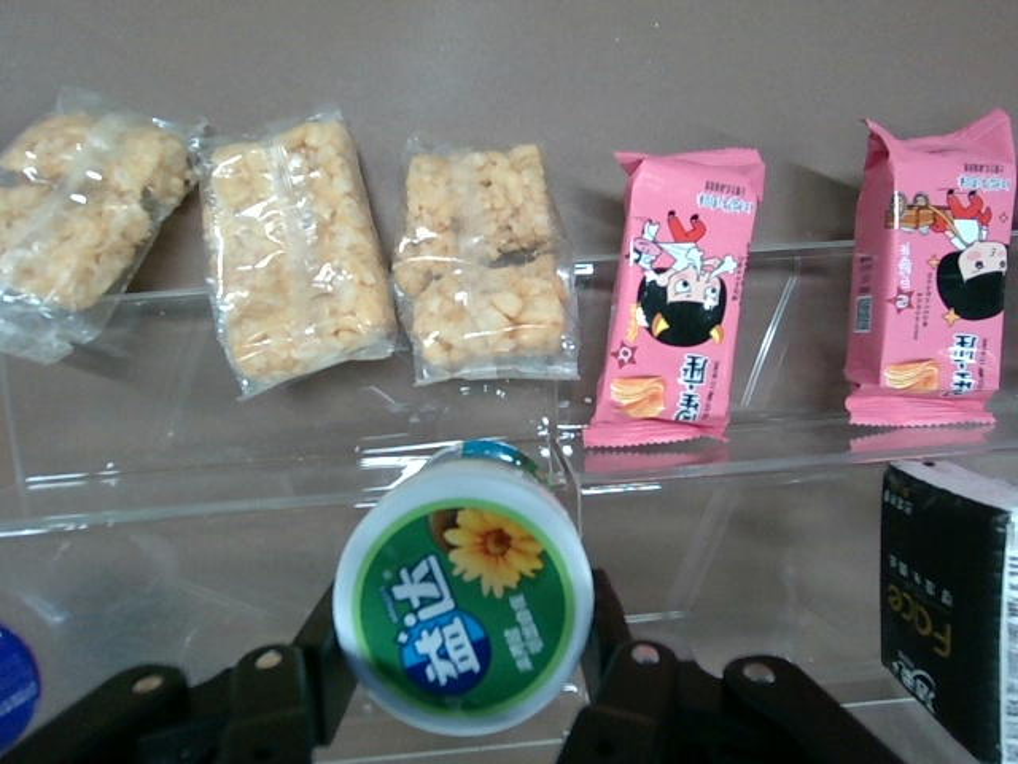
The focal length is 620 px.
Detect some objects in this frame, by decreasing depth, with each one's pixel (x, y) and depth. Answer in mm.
pink snack packet: [667, 376]; 229 mm
pink snack packet: [934, 214]; 229 mm

